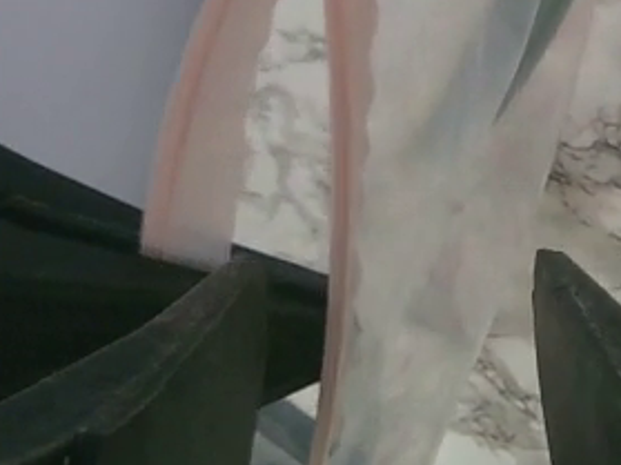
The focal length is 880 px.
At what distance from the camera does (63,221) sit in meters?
0.156

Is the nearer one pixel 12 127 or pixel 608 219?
pixel 608 219

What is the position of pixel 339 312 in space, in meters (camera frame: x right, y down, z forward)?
(0.006, 0.015, 0.165)

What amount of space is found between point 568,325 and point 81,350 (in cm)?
8.7

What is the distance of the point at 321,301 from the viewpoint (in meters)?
0.170

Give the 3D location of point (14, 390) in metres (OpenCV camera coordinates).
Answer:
(-0.050, 0.026, 0.160)

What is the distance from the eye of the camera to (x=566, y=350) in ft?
0.344

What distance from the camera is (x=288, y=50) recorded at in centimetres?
55.8

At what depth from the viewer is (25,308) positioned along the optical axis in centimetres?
15.0

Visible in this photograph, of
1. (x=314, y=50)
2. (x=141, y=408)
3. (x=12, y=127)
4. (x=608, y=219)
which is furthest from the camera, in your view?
(x=12, y=127)

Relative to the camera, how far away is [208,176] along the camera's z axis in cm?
15.7

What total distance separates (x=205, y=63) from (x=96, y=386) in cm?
6.7

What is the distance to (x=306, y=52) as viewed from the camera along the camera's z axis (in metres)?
0.543

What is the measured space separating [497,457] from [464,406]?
3.0 centimetres

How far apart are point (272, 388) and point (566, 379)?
7.7 cm

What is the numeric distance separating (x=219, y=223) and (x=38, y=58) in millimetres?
506

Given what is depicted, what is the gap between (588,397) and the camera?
0.299 feet

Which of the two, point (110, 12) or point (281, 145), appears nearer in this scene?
point (281, 145)

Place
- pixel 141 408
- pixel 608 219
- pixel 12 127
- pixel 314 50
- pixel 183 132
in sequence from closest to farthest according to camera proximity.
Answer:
pixel 141 408
pixel 183 132
pixel 608 219
pixel 314 50
pixel 12 127

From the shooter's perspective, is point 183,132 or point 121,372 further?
point 183,132

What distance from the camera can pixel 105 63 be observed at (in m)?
0.652

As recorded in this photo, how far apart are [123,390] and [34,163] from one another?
8.3cm

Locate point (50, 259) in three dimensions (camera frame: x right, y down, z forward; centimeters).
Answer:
(-4.1, 0.4, 14.8)
